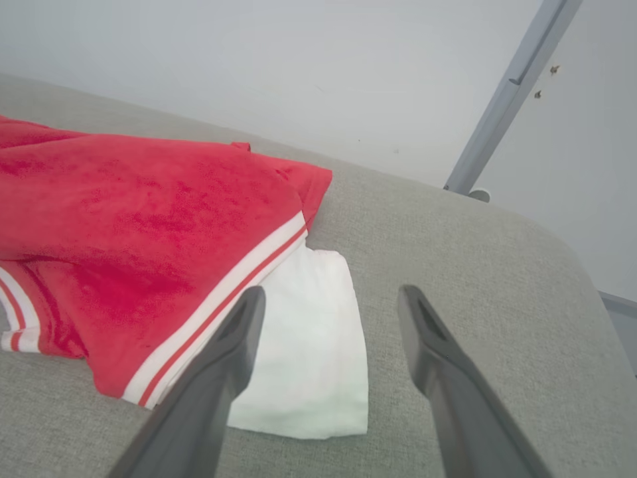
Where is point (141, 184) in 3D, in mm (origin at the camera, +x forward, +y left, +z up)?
(222, 120, 37)

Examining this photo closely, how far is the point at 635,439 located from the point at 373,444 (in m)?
0.199

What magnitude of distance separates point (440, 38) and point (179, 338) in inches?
19.36

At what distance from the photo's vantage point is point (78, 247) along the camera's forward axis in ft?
0.650

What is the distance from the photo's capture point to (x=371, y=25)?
0.448 m

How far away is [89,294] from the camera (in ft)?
0.643

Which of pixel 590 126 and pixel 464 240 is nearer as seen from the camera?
pixel 464 240

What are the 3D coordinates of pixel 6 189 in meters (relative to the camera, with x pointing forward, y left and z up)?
(0.215, 0.209, 0.033)

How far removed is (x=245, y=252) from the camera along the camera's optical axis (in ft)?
0.724

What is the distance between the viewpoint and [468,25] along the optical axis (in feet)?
1.421

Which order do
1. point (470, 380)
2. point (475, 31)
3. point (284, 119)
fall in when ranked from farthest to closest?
point (284, 119), point (475, 31), point (470, 380)

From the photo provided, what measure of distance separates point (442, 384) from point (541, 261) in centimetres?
33.1

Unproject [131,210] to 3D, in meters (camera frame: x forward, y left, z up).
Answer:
(0.213, 0.122, 0.018)

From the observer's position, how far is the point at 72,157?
230 mm

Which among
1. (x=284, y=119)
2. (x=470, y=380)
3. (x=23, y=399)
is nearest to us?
(x=470, y=380)

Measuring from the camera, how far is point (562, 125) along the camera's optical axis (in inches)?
21.61

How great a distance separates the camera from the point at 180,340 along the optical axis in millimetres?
191

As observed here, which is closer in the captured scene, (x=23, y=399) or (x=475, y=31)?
(x=23, y=399)

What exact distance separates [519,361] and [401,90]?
41.6cm

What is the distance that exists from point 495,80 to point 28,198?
1.871 feet

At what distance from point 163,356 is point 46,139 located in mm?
208

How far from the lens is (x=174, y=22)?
1.552 feet
